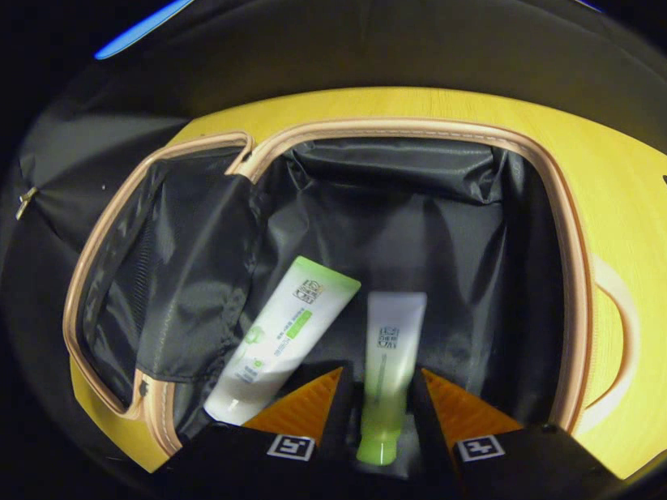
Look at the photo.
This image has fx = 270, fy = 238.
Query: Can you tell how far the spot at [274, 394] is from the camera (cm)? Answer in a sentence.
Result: Seen from the camera, the spot at [274, 394] lies at a depth of 14.1 cm.
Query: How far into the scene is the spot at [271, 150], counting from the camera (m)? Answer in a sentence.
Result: The spot at [271, 150] lies at roughly 0.206 m from the camera.
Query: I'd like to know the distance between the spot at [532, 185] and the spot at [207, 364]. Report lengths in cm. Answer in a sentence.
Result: The spot at [207, 364] lies at a distance from the spot at [532, 185] of about 26.1 cm.
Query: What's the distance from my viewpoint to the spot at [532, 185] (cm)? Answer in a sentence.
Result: The spot at [532, 185] lies at roughly 13.4 cm from the camera.
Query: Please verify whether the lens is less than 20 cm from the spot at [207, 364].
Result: yes
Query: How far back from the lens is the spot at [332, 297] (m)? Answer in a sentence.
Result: The spot at [332, 297] is at a depth of 0.173 m.
